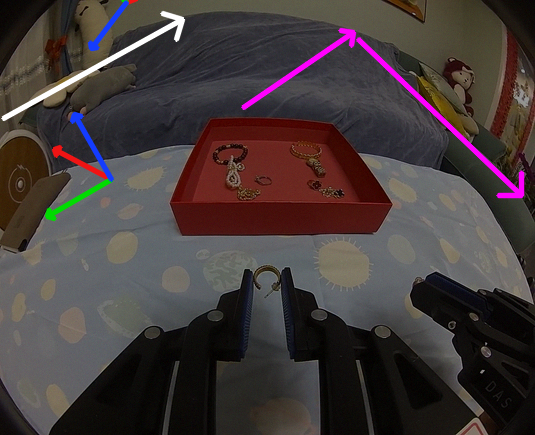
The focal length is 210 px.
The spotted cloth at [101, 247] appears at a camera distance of 19.0 cm.
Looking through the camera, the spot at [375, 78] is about 90.3 cm away.
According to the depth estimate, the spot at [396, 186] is 32.2 cm from the camera.
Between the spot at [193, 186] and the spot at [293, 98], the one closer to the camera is the spot at [193, 186].
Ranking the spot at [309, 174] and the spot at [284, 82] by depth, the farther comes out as the spot at [284, 82].
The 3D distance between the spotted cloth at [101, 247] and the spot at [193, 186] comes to 14.8 cm.
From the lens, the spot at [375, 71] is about 90.9 cm away.
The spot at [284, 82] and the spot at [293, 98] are 23.4 cm apart.
